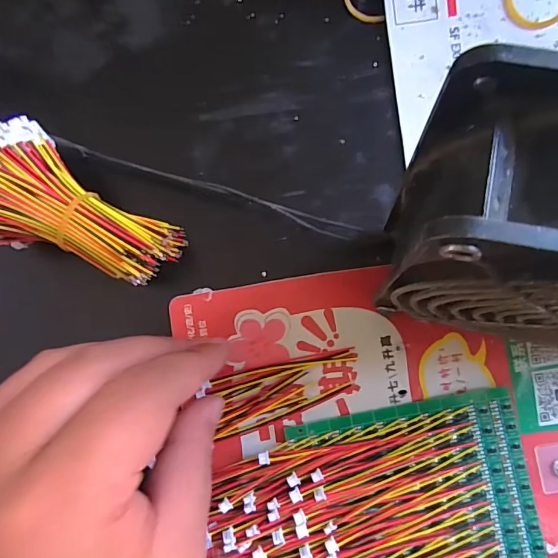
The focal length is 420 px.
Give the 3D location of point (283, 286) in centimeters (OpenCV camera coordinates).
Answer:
(0.3, 0.4, 19.4)

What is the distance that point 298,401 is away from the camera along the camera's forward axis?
0.19m

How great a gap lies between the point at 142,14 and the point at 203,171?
8.5 cm

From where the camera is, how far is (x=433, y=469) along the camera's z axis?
0.18 meters

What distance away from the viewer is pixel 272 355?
7.70 inches

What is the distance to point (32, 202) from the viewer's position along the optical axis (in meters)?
0.18

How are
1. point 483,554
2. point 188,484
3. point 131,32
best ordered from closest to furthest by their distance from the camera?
point 188,484 < point 483,554 < point 131,32

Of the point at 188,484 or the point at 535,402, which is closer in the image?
the point at 188,484

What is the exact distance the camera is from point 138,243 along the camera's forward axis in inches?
7.25

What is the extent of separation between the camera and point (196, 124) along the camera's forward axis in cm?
21.4

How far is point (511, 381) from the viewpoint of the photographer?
0.18m

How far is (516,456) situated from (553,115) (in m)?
0.15

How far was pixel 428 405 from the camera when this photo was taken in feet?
0.59

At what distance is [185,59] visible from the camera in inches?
8.53

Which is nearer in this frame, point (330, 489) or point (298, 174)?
point (330, 489)

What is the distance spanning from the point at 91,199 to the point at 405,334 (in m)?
0.15

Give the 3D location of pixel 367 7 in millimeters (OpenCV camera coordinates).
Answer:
(45, -133, 210)

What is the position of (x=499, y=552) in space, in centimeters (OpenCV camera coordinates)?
(9.5, 11.7, 17.0)

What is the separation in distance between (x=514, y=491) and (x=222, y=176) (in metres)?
0.19

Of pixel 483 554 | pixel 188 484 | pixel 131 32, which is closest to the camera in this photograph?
pixel 188 484

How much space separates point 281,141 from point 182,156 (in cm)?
4.9

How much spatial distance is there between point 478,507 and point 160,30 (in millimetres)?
267
